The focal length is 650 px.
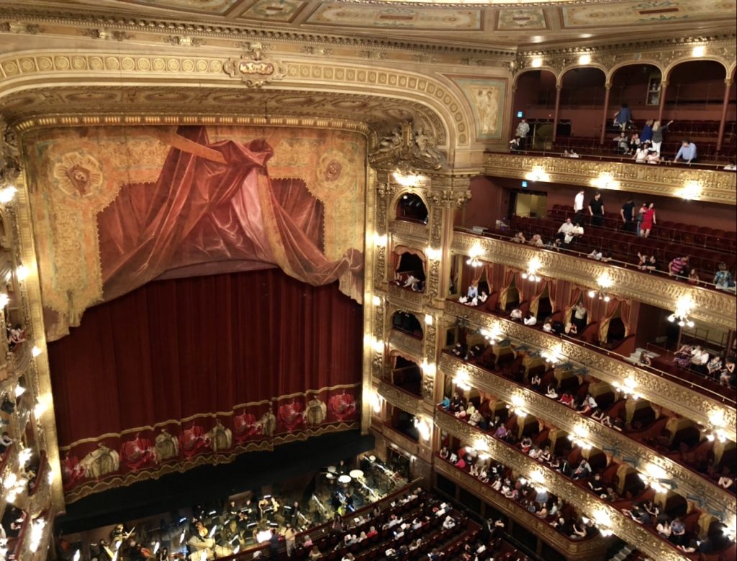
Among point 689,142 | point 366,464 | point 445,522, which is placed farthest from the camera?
point 366,464

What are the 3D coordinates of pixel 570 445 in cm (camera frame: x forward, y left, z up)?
(1795, -561, -459)

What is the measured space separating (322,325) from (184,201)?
5949 millimetres

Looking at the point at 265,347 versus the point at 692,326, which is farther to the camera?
the point at 265,347

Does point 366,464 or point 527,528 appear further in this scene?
point 366,464

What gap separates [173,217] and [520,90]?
1043 cm

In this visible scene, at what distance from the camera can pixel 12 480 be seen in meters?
13.2

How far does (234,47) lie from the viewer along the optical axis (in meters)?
14.3

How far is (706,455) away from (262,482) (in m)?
11.7

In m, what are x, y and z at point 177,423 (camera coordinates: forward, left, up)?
(18.95, 5.60, -4.19)

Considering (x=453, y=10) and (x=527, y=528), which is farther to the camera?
(x=527, y=528)

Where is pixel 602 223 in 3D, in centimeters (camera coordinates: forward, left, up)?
(1648, -598, 146)

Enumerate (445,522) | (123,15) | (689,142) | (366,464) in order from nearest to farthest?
(123,15) < (689,142) < (445,522) < (366,464)

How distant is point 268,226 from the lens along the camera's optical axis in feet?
61.1

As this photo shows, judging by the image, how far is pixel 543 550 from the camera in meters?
17.2

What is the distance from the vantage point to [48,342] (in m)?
16.6

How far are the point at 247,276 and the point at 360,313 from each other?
4089 mm

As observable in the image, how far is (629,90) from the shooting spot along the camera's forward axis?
57.7 ft

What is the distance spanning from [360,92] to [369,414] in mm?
10732

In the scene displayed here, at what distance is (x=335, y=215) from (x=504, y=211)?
5.09 metres

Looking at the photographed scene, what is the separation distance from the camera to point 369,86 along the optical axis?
1614 cm

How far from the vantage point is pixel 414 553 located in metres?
17.0

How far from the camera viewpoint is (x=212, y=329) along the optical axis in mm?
18938
